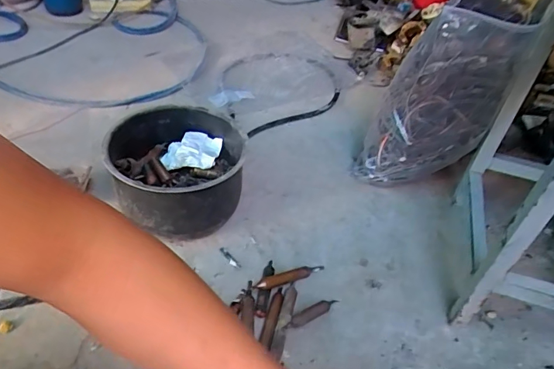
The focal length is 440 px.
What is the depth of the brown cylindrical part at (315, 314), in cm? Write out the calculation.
Edges: (287, 326), (335, 300)
Physical span ≈ 8.5 cm
Apparent span = √((335 - 287)² + (326 - 300)²) = 55 px
Depth = focal length · physical span / apparent span = 440 · 8.5 / 55 = 68.0 cm
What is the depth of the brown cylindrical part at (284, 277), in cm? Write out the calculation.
Edges: (253, 287), (323, 267)
Physical span ≈ 11.6 cm
Apparent span = √((323 - 253)² + (287 - 267)²) = 73 px
Depth = focal length · physical span / apparent span = 440 · 11.6 / 73 = 69.9 cm
